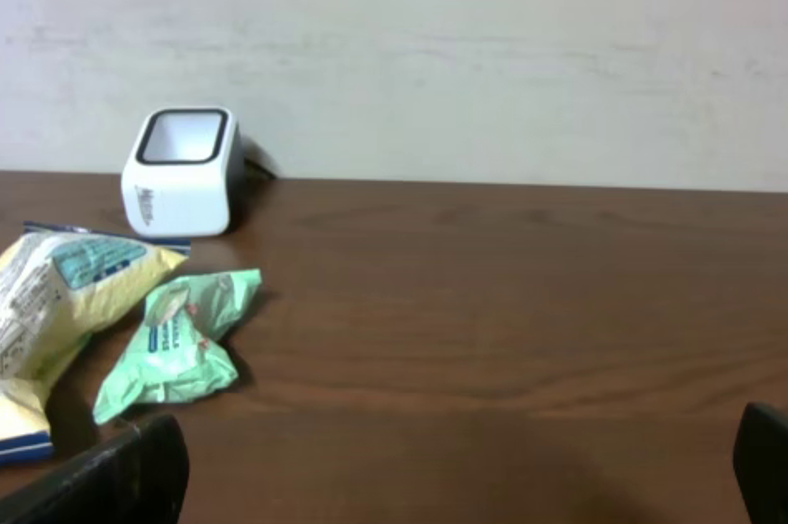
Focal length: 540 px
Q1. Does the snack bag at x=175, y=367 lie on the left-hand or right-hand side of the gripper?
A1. left

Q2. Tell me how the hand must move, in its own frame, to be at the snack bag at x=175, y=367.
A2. 157 mm to the left, 107 mm down, 178 mm forward

